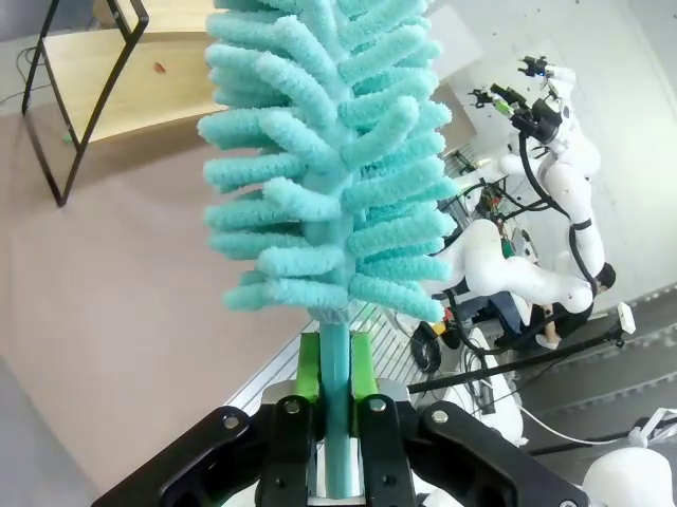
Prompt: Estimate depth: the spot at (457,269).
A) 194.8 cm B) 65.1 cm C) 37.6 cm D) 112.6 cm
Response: D)

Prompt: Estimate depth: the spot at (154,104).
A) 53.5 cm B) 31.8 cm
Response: A)

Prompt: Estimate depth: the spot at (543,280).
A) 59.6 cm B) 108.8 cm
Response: B)

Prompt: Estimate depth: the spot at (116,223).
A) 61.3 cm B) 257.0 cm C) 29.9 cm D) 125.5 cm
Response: A)

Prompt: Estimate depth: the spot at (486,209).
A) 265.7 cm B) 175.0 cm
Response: A)

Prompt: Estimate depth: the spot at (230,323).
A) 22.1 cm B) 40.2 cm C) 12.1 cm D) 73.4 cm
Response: D)

